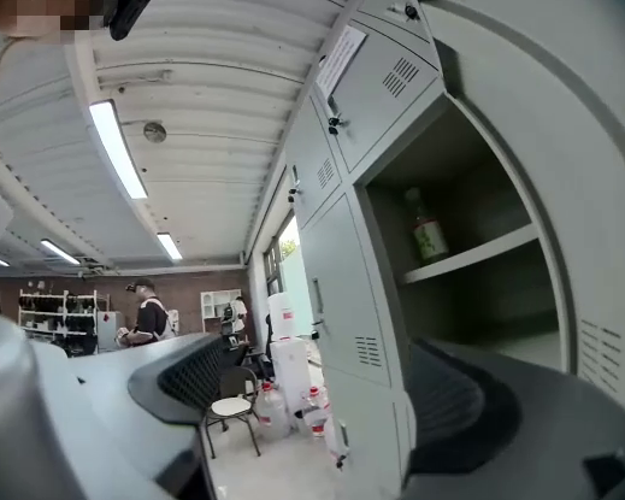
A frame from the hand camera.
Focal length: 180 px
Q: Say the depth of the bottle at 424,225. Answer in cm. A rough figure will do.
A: 38 cm
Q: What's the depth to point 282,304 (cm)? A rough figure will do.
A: 174 cm
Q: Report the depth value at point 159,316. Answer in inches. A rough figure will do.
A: 53 in
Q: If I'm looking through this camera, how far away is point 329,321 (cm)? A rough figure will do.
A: 48 cm
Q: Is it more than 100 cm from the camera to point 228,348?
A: Yes
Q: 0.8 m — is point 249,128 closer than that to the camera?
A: No
